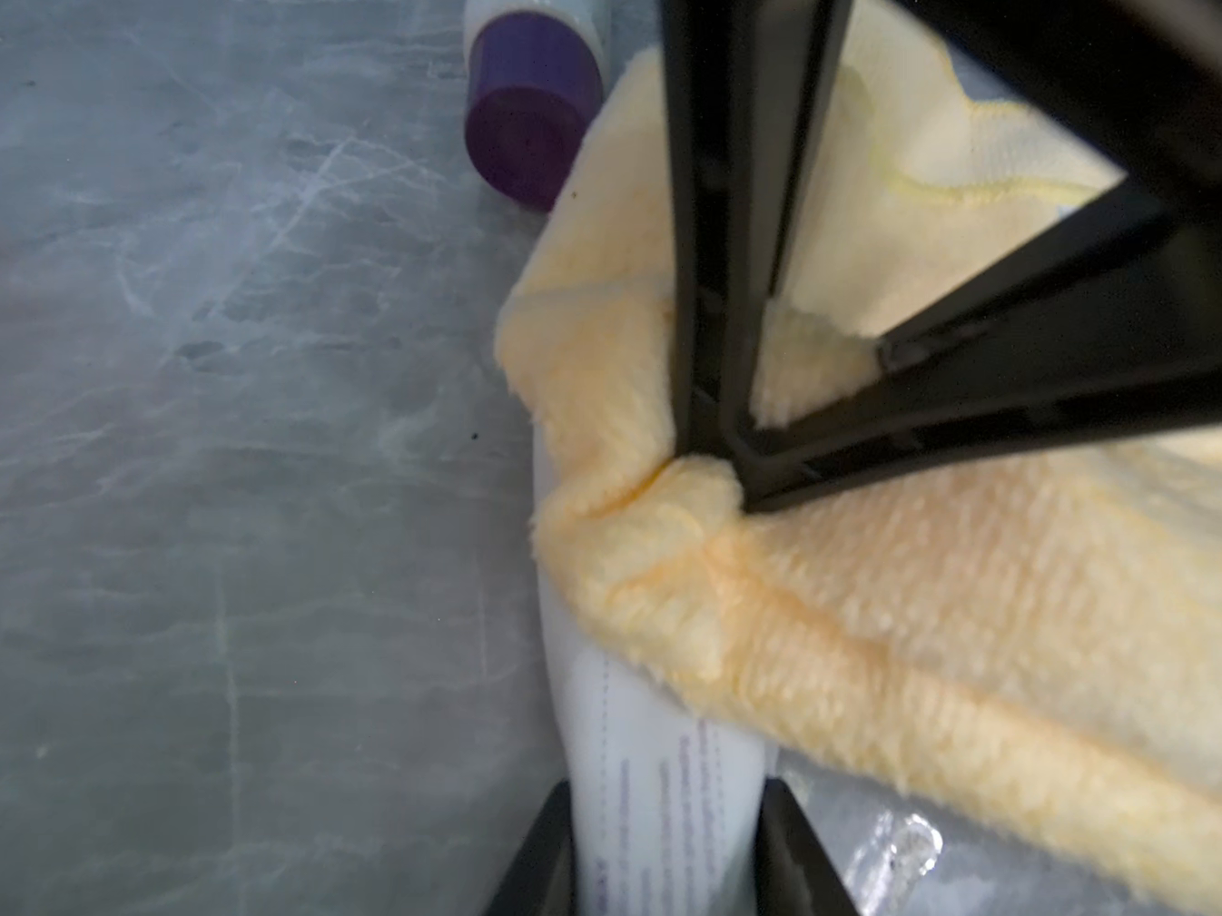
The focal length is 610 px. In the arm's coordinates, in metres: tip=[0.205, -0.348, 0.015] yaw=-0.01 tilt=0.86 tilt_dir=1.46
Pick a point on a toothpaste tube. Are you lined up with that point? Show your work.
Toothpaste tube: at (671, 879)
Going straight down, the gripper lands at: (679, 815)
Offset right in the image ≈ -0.002 m
Offset up in the image ≈ -0.006 m
Image right, in the arm's axes = (cos(yaw), sin(yaw)) = (cos(-0.01), sin(-0.01)) = (1.000, -0.010)
Image up, in the arm's axes = (-sin(yaw), cos(yaw)) = (0.010, 1.000)
Move = offset right × image right + offset up × image up = -0.002 × (1.000, -0.010) + (-0.006) × (0.010, 1.000) = (-0.002, -0.006) m
Goal = tip + move = (0.205, -0.348) + (-0.002, -0.006) = (0.203, -0.354) m
Length of the move = √((-0.002)² + (-0.006)²) = 0.006 m
Lined up (within 0.02 m)? 0.006 < 0.02, so yes
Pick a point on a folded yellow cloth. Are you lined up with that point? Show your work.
Folded yellow cloth: at (1001, 615)
Going straight down, the gripper lands at: (679, 815)
Offset right in the image ≈ 0.037 m
Offset up in the image ≈ 0.023 m
Image right, in the arm's axes = (cos(yaw), sin(yaw)) = (cos(-0.01), sin(-0.01)) = (1.000, -0.010)
Image up, in the arm's axes = (-sin(yaw), cos(yaw)) = (0.010, 1.000)
Move = offset right × image right + offset up × image up = 0.037 × (1.000, -0.010) + 0.023 × (0.010, 1.000) = (0.037, 0.023) m
Goal = tip + move = (0.205, -0.348) + (0.037, 0.023) = (0.242, -0.325) m
Length of the move = √(0.037² + 0.023²) = 0.044 m
Lined up (within 0.02 m)? 0.044 ≥ 0.02, so no
